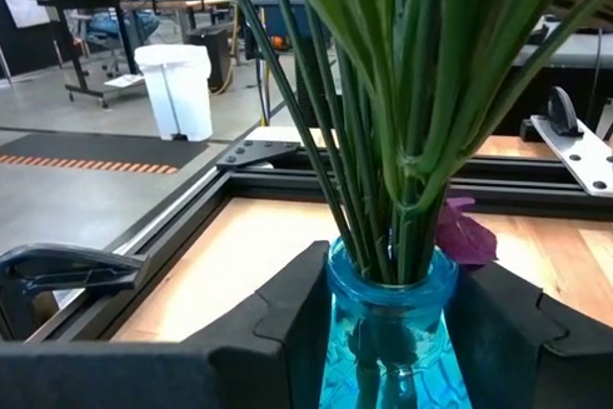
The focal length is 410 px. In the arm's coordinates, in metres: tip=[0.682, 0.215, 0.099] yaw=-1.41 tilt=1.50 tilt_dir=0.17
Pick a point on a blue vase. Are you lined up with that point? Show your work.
Blue vase: pixel (387, 325)
Spot straight below the gripper: below the image
Gap right in the image ≈ -0.002 m
Gap up in the image ≈ -0.025 m, after correcting for the viewing angle (in raw pixels, the point is above the landing spot)
Image right, in the arm's axes = (cos(yaw), sin(yaw)) = (cos(-1.41), sin(-1.41)) = (0.160, -0.987)
Image up, in the arm's axes = (-sin(yaw), cos(yaw)) = (0.987, 0.160)
Move = gap right × image right + gap up × image up = -0.002 × (0.160, -0.987) + (-0.025) × (0.987, 0.160) = (-0.025, -0.002) m
Target = tip + move = (0.682, 0.215) + (-0.025, -0.002) = (0.657, 0.213) m
Distance to move = √((-0.025)² + (-0.002)²) = 0.025 m
Lined up (within 0.02 m)? 0.025 ≥ 0.02, so no
